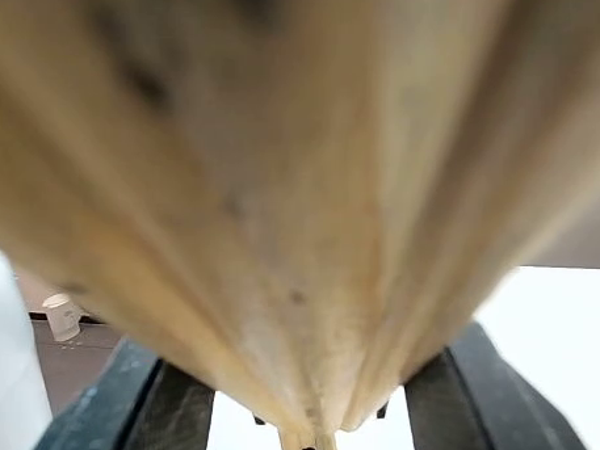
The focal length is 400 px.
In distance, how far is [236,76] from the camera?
39 millimetres

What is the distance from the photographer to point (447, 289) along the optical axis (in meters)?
0.054

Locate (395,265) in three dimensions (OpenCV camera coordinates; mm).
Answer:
(12, 5, 50)

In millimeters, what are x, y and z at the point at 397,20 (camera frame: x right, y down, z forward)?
(8, -17, 36)

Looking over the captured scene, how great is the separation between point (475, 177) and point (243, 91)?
2.6cm

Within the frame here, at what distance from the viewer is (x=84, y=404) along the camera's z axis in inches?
2.33

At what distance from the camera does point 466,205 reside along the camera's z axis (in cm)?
4.6

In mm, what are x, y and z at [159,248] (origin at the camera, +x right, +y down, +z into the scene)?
(-17, 3, 49)

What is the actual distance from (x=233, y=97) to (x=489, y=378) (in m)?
0.054

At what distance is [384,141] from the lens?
4.1 centimetres

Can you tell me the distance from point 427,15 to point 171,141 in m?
0.026

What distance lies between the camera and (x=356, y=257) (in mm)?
49

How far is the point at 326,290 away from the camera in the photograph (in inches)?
2.05

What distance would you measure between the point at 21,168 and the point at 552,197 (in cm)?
5.8

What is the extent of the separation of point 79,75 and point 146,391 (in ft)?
0.148

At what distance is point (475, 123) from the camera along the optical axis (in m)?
0.042

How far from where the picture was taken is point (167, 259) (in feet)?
0.164
